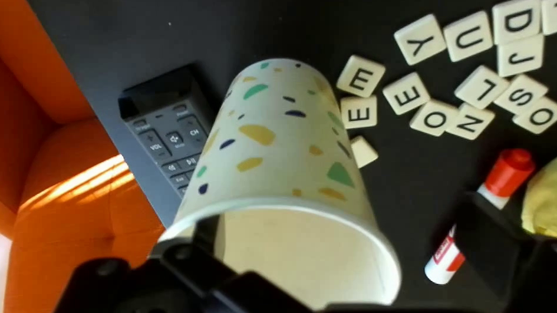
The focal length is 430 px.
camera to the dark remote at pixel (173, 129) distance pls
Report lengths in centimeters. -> 22.7cm
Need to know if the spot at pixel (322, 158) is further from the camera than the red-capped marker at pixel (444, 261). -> No
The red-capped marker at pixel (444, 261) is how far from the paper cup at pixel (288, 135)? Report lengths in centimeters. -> 19.9cm
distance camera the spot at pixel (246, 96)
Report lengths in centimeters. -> 19.0cm
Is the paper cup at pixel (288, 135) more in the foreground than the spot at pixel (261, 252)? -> Yes
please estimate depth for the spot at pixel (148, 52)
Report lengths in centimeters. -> 21.4cm
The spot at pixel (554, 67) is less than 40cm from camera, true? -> Yes
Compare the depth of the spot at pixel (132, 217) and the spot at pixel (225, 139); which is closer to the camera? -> The spot at pixel (225, 139)
